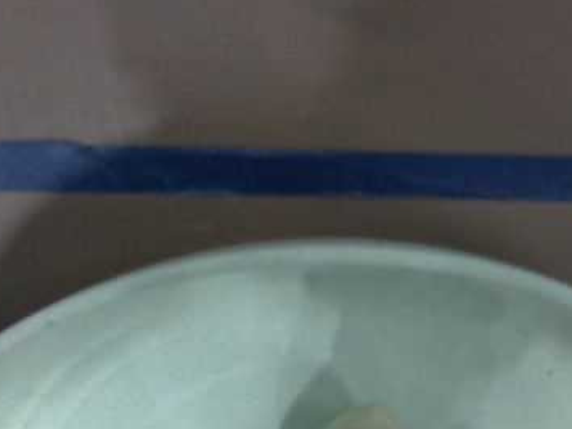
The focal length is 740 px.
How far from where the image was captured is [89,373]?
15.9 centimetres

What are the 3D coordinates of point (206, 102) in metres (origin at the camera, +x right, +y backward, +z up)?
(-0.014, -0.134, 0.020)

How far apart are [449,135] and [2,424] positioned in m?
0.113

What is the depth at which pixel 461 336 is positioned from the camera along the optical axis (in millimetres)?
157

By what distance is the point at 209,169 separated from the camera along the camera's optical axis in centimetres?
14.1

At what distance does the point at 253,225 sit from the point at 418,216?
3.3cm

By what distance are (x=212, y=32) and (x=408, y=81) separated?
35 mm

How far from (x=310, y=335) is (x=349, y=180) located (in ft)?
0.115

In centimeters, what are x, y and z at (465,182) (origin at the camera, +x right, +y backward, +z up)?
(3.5, -14.2, 0.6)

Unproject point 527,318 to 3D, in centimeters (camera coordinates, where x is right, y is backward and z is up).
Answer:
(5.1, -15.3, -2.2)

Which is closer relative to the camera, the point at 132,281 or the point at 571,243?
the point at 132,281

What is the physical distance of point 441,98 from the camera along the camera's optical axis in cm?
13.4

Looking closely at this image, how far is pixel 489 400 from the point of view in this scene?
0.168 meters

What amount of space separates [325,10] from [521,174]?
4.9 centimetres

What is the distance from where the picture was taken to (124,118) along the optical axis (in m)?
0.136

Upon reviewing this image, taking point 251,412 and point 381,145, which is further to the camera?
point 251,412

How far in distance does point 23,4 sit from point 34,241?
0.155ft

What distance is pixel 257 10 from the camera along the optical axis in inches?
4.96

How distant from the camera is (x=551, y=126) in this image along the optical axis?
0.136m

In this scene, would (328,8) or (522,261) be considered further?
(522,261)

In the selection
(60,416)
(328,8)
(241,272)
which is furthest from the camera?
(60,416)

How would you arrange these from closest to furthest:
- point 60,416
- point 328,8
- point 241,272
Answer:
point 328,8 < point 241,272 < point 60,416

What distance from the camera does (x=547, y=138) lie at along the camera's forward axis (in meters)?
0.138
